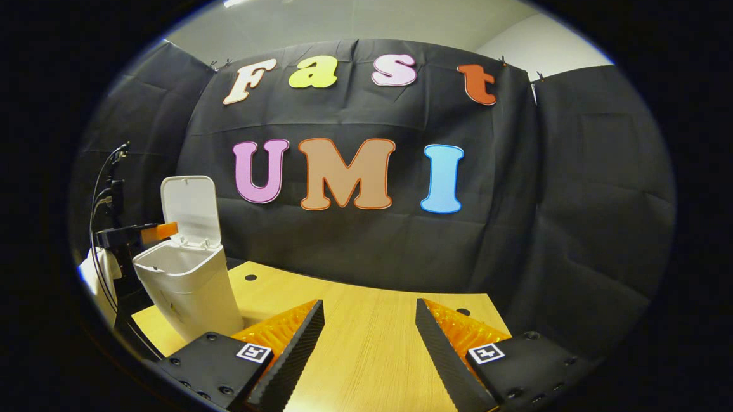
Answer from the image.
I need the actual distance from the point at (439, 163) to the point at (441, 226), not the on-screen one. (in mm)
About 277 millimeters.

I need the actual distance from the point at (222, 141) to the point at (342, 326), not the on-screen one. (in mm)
About 964 millimeters.

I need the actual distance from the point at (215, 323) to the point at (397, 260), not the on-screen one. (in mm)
About 673 millimeters.

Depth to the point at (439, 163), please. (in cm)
About 75.2 centimeters.

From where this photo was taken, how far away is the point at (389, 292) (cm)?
About 68.8 centimeters.

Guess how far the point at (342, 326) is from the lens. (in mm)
About 467 millimeters.

